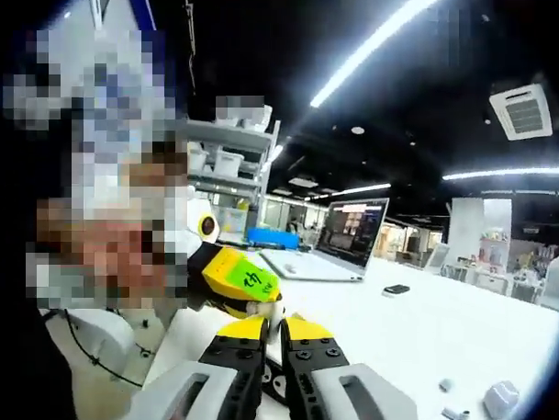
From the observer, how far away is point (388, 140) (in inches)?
111.15

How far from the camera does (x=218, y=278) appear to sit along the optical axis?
11.0 centimetres

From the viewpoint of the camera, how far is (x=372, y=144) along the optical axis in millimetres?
3146

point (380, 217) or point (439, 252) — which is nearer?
point (380, 217)

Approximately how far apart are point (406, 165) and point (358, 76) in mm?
2355

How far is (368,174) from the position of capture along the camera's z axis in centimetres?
431.5

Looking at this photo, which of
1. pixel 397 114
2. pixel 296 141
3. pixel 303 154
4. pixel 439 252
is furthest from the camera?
pixel 303 154

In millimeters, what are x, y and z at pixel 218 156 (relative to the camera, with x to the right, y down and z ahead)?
(-644, -570, 1921)

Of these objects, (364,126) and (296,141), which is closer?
(364,126)

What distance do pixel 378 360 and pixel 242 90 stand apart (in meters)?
3.243

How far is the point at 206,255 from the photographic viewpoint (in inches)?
4.99

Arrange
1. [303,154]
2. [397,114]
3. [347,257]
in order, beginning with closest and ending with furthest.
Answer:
[347,257]
[397,114]
[303,154]

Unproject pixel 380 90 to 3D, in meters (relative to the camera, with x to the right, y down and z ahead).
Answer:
(1.280, -1.560, 1.884)

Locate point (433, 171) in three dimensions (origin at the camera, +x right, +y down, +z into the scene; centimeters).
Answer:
(320.6, -88.7, 303.8)

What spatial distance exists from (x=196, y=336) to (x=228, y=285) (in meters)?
0.110

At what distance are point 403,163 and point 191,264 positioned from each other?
13.880 feet

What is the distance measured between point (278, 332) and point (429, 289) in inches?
26.09

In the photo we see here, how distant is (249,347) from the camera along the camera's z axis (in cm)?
6.6

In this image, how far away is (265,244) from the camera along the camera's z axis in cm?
87.5

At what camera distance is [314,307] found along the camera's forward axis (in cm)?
29.2

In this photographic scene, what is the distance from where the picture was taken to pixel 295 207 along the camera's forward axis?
18.999 ft

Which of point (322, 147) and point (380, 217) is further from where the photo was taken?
point (322, 147)

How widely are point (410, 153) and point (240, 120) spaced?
2.987 m
